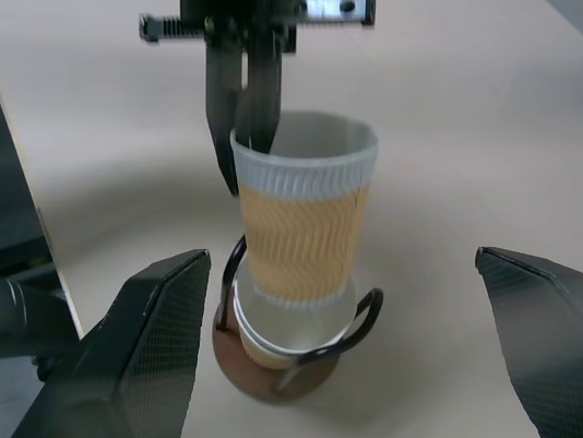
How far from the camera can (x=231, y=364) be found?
1.069ft

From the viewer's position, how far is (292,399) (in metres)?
0.319

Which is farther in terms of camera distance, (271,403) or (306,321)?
(271,403)

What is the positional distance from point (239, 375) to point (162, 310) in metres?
0.271

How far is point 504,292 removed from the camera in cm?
8.9

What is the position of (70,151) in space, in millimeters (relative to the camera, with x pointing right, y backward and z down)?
(-201, -395, -62)

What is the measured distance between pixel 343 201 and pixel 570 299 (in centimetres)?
12.2

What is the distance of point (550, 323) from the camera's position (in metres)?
0.073

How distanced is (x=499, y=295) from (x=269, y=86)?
134 mm

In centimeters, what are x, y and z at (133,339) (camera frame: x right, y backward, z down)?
(-2.3, -6.4, 1.8)

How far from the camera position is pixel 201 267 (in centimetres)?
9.7

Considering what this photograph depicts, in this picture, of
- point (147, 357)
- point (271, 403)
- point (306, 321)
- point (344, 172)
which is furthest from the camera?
point (271, 403)

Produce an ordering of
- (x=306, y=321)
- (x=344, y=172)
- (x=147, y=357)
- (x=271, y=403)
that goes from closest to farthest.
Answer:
(x=147, y=357) < (x=344, y=172) < (x=306, y=321) < (x=271, y=403)

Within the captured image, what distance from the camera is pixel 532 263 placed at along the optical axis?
0.269 feet

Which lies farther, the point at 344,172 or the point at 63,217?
the point at 63,217

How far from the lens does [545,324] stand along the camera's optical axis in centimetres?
7.4

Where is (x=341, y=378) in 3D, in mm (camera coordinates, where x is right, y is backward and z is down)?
(38, -328, 122)

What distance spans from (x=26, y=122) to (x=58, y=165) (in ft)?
0.192

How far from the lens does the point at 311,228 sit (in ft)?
0.633

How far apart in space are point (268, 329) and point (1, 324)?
392 mm

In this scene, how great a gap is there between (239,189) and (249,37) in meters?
0.066

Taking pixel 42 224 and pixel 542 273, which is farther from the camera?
pixel 42 224

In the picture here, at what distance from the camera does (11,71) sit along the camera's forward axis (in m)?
0.427
